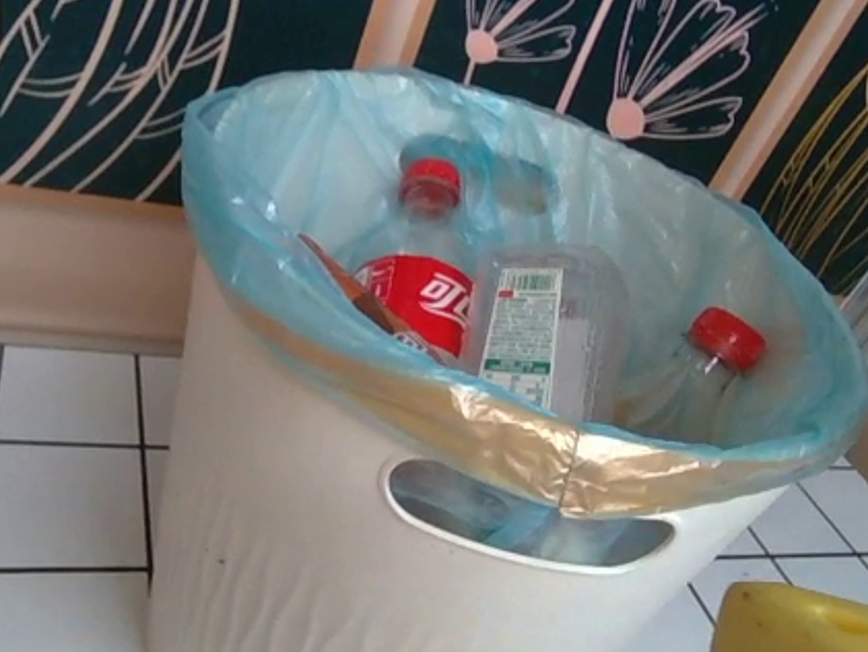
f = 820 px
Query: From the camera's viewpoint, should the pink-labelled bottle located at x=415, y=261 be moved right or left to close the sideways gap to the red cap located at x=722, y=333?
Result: Right.
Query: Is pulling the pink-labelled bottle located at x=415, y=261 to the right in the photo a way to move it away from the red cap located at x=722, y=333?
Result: No.
